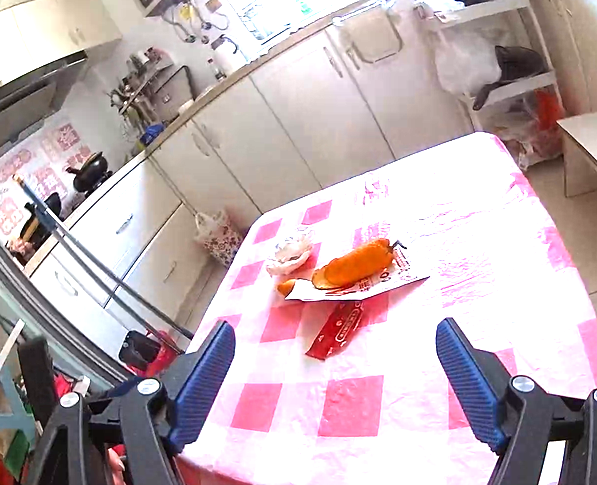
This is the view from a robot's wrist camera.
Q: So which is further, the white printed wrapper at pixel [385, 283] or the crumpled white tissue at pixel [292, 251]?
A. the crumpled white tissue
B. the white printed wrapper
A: A
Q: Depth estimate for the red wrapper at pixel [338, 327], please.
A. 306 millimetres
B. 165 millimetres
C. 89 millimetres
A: A
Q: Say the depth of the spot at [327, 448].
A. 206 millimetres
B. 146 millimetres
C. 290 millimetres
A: A
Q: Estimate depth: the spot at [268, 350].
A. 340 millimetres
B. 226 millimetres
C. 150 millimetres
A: A
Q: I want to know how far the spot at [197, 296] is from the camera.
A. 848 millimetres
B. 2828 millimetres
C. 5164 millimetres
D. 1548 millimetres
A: D
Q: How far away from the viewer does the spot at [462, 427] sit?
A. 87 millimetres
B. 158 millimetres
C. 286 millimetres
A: B
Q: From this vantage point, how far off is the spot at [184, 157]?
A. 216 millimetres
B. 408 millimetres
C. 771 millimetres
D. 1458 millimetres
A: D
